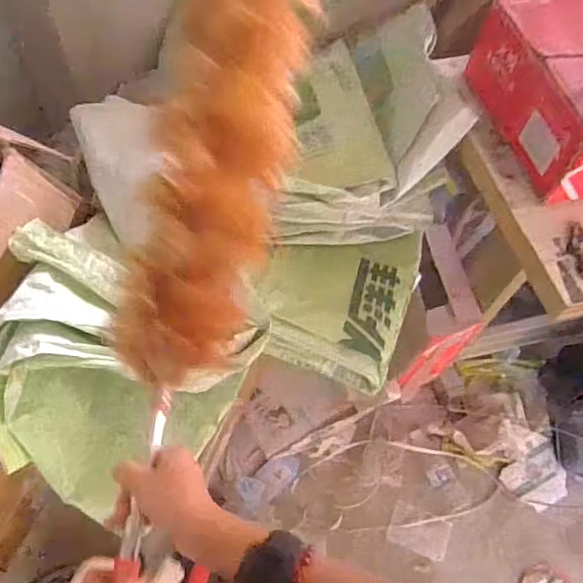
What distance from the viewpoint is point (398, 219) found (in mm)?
1049

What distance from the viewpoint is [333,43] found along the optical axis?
4.446ft

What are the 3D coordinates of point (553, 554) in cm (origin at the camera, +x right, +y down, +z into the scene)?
(65.0, 66.2, 134.7)

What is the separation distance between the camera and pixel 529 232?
2.849 ft

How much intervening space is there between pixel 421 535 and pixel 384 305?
0.696 meters

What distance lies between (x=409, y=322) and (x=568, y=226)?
16.33 inches

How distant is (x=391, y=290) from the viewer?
0.997 m

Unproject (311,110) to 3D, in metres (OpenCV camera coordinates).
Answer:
(0.035, -0.358, 1.135)

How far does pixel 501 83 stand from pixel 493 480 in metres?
0.935

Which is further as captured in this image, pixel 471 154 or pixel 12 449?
pixel 471 154

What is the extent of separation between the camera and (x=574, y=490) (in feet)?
4.577

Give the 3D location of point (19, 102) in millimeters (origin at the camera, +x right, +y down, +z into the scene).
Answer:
(-768, -525, 1512)

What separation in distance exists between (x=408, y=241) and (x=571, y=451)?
756mm

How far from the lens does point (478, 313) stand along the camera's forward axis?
119.2 cm

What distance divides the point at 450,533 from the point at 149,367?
1.133 m

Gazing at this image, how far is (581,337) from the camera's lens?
1.340 metres

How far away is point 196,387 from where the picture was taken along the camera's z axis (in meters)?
0.807

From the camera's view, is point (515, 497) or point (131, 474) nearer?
point (131, 474)

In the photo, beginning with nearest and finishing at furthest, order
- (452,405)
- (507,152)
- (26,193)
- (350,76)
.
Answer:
(26,193) < (507,152) < (350,76) < (452,405)

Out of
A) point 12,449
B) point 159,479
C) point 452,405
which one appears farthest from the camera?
point 452,405

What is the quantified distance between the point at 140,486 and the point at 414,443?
1.106 metres

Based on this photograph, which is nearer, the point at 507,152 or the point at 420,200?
the point at 507,152

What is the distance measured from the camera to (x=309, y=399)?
114.9cm
